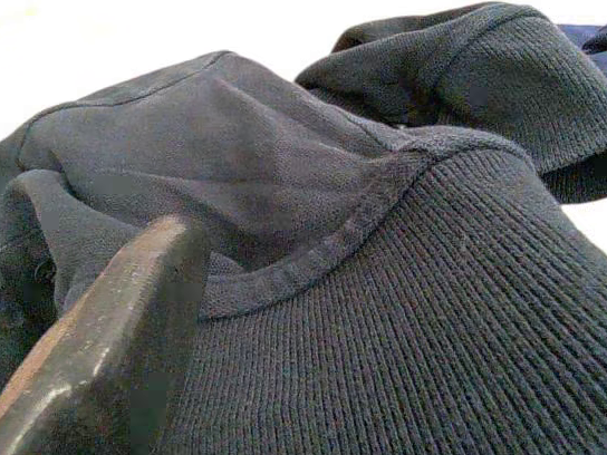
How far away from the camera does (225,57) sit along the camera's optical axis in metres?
0.187

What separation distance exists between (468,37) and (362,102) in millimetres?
54

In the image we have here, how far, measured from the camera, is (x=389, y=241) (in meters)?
0.092

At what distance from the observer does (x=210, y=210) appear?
13.7cm

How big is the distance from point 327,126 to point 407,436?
9.2cm

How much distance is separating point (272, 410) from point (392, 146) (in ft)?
0.225

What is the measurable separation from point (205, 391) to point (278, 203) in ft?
0.174

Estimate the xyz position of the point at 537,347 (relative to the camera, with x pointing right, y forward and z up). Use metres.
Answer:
(0.034, 0.066, -0.017)

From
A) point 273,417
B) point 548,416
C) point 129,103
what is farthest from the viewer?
point 129,103

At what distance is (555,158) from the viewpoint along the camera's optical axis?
0.386 feet

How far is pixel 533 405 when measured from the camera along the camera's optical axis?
64 millimetres

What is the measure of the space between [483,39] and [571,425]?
4.33 inches

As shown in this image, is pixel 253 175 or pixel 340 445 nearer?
pixel 340 445

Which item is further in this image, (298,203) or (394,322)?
(298,203)

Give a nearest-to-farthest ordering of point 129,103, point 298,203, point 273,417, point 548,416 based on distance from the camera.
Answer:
point 548,416 → point 273,417 → point 298,203 → point 129,103

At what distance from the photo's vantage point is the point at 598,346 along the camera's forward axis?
0.206 ft

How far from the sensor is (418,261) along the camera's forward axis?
8.4 cm

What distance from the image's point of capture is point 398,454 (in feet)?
0.228

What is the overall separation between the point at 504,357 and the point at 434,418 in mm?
14

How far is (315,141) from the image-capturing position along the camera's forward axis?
0.136m

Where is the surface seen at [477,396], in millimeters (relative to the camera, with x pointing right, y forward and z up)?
(26, 68, -25)

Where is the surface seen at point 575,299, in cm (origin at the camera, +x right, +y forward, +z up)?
(4.0, 6.6, -1.1)
